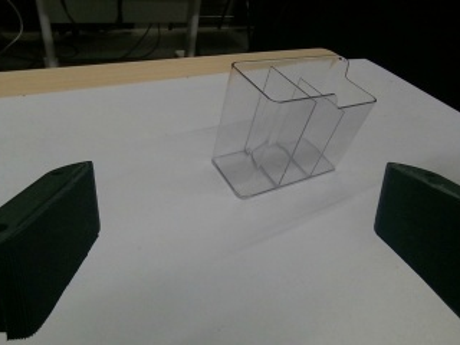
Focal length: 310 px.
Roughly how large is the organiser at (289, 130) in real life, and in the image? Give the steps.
True size ≈ 13.4 cm
Opposite edges: (217, 131), (362, 122)
Size in pixels = √((362 − 217)² + (131 − 122)²) = 145 px
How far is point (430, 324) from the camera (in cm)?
22.5
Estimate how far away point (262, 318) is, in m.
0.207
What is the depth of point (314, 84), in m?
0.307
